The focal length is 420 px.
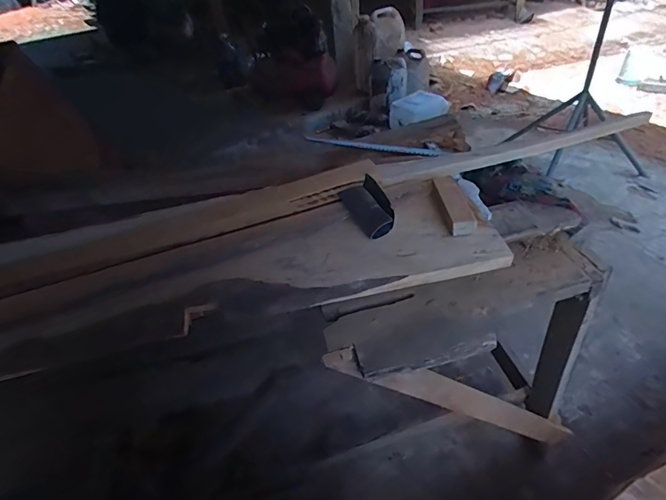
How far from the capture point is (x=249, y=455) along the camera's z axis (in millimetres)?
1193

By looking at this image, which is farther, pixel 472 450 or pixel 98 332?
pixel 472 450

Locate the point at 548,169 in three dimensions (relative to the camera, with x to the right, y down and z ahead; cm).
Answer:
(108.1, -40.5, 210.0)

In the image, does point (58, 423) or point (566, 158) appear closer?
point (58, 423)

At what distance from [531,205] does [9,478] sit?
0.841m

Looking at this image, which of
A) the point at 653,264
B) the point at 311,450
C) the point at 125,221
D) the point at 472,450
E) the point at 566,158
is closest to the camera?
the point at 125,221

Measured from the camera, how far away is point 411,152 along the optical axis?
86.3 cm

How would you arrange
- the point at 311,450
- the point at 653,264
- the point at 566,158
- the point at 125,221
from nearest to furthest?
the point at 125,221, the point at 311,450, the point at 653,264, the point at 566,158

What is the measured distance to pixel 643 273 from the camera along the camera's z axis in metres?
1.496

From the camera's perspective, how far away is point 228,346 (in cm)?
62.1

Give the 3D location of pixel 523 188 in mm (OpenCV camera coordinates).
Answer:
(327, -106, 721)

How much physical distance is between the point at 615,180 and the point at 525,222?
1807mm

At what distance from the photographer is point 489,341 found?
0.578 m

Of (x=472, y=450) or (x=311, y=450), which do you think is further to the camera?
(x=311, y=450)

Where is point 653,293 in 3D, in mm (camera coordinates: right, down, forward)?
(1084, 147, 1418)

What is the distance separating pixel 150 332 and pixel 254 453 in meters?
0.807

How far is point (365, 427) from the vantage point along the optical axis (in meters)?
1.209

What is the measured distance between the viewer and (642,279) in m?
1.472

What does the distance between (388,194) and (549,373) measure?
526mm

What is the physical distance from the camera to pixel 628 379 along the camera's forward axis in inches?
47.00

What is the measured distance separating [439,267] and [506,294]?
15.2 centimetres

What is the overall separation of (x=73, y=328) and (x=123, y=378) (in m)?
0.096

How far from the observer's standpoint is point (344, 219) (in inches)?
26.26
